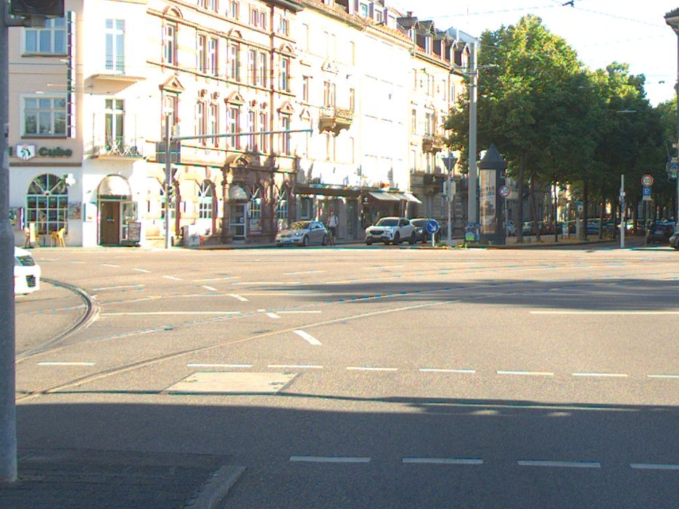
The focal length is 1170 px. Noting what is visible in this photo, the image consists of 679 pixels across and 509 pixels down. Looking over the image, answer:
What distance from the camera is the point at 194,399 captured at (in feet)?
29.6

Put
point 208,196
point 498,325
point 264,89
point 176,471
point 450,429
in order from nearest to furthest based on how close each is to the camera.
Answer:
point 176,471
point 450,429
point 498,325
point 208,196
point 264,89

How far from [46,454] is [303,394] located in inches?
102

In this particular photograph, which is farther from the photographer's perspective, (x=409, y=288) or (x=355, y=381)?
(x=409, y=288)

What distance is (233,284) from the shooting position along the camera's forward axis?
23009 mm

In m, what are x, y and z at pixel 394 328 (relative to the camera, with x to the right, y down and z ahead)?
(0.68, 0.86, 14.31)

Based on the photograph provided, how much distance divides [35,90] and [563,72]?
29811 millimetres

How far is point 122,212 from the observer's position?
2379 inches

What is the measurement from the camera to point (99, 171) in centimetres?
5907

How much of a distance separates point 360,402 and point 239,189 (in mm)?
60725

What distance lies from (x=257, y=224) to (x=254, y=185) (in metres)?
2.51

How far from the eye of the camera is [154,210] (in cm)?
6128

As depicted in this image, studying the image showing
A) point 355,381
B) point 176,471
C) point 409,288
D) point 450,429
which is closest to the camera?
point 176,471

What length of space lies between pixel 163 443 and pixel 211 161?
60.3 metres

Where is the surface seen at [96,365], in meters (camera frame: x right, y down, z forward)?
(-2.19, 0.96, 11.03)

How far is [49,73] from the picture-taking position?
59037mm

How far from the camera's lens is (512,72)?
6680 cm

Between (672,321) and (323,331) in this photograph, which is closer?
(323,331)

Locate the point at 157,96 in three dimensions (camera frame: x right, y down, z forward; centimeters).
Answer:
(-926, -776, 6143)

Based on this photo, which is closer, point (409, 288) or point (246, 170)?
point (409, 288)

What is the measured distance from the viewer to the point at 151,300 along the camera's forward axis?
18653 mm

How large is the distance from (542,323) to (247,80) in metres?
57.5

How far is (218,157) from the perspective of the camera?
67.9 meters
